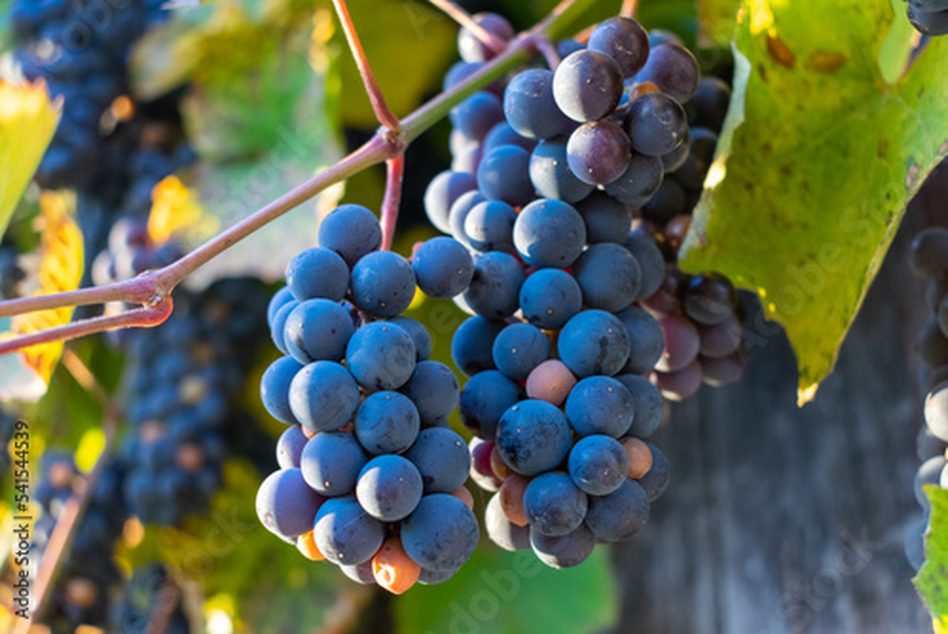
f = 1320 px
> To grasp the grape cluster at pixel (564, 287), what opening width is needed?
0.053 metres
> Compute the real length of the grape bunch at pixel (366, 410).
0.078 metres
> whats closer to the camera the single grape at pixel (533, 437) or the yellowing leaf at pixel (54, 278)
the single grape
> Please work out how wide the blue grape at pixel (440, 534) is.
0.015 metres
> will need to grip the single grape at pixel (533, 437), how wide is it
0.016 metres
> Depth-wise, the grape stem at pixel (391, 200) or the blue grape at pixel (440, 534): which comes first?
the blue grape
